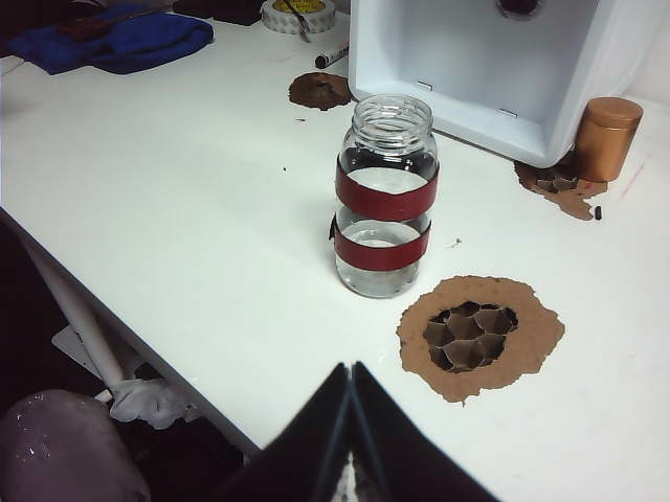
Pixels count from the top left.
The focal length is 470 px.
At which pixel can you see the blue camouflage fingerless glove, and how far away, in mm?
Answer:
I can't see the blue camouflage fingerless glove here.
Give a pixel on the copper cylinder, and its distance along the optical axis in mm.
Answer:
(605,137), 427 mm
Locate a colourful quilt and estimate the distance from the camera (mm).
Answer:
I can't tell, because I don't see any colourful quilt.
